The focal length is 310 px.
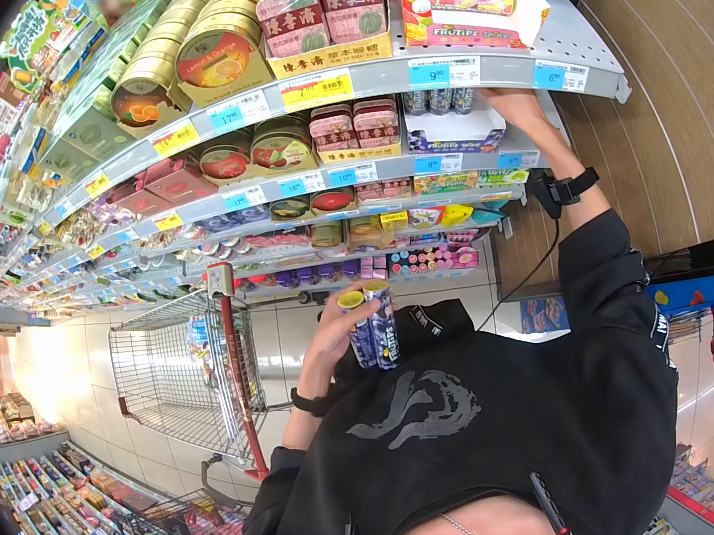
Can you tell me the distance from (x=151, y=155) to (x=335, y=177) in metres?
0.310

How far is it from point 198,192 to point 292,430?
0.452 meters

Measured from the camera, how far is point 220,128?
334 mm

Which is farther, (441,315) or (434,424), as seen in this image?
(441,315)

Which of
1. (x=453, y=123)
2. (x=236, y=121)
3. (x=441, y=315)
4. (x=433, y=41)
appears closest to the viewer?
(x=433, y=41)

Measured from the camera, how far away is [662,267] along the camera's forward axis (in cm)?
41.6

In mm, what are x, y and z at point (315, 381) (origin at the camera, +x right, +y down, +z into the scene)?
(-68, 176, 447)

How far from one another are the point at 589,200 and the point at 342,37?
0.359 meters

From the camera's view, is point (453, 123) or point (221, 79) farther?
point (453, 123)

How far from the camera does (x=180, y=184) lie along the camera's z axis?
1.514ft

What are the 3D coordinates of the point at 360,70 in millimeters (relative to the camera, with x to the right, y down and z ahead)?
(-3, -213, 281)

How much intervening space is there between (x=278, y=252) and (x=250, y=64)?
0.850 metres

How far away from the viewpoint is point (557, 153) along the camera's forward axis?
0.999ft

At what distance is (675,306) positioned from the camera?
37.4 cm

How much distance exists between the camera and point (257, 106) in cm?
31.3

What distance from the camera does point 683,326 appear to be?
0.404 metres

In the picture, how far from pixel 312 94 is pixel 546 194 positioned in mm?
340

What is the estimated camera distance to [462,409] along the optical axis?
0.992 feet

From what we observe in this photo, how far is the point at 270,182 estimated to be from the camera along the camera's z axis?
503 mm

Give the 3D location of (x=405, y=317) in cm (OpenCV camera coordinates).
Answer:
(9.6, 10.1, 59.6)

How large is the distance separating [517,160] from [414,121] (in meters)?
0.191

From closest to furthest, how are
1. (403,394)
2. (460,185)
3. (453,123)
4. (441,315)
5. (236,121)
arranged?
(236,121) < (403,394) < (453,123) < (441,315) < (460,185)
